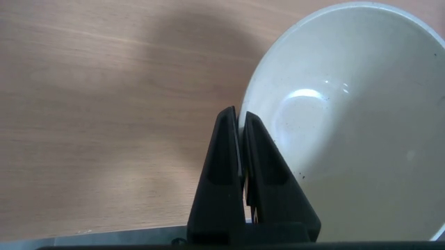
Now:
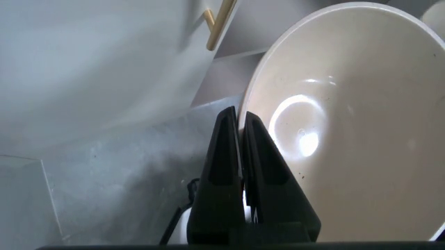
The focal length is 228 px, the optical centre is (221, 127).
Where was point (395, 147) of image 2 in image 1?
out of view
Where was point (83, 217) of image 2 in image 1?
out of view
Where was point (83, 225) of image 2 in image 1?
out of view
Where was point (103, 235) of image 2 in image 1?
out of view
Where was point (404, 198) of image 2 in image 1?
out of view
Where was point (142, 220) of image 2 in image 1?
out of view
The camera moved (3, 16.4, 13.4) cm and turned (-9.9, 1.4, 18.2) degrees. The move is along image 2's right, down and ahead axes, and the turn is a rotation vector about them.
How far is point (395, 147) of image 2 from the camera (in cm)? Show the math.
Match in image 1: out of view, so can't triangulate
Estimated depth ≈ 18.0 cm
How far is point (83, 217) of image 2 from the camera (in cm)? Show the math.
Match in image 1: out of view, so can't triangulate
Estimated depth ≈ 63.9 cm
